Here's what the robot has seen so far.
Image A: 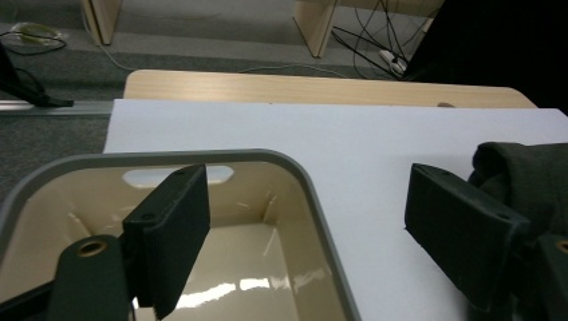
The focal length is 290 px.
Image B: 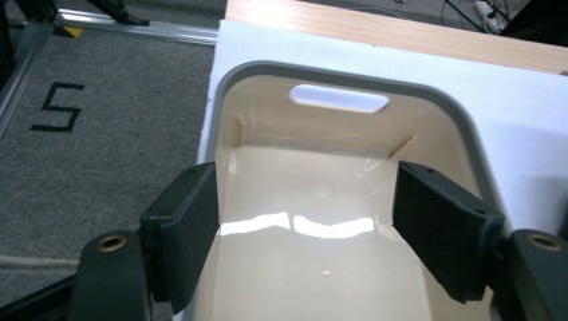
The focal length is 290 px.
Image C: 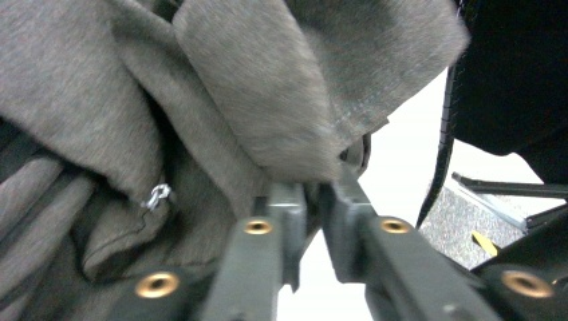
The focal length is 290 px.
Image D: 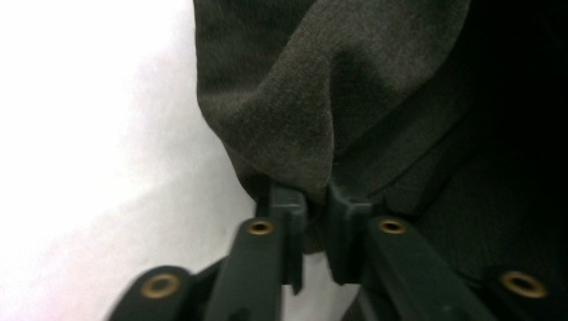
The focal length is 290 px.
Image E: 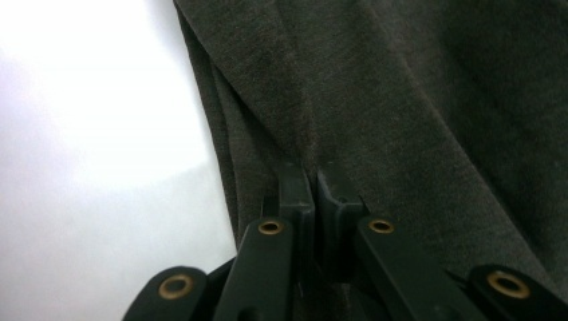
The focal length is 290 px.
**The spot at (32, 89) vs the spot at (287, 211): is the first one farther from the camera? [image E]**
Yes.

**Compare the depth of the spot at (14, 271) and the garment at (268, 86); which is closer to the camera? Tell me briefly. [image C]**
The garment at (268, 86), it seems.

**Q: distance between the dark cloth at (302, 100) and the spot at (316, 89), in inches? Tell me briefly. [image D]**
Around 0.2 inches.

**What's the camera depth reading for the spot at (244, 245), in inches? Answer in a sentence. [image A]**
It's 10.8 inches away.

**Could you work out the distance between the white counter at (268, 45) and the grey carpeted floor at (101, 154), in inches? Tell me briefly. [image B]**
Roughly 32.7 inches in a straight line.

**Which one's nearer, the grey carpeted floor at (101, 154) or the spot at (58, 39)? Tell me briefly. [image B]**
Closer: the grey carpeted floor at (101, 154)

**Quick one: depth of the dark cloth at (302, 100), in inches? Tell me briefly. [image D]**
Somewhere near 3.2 inches.

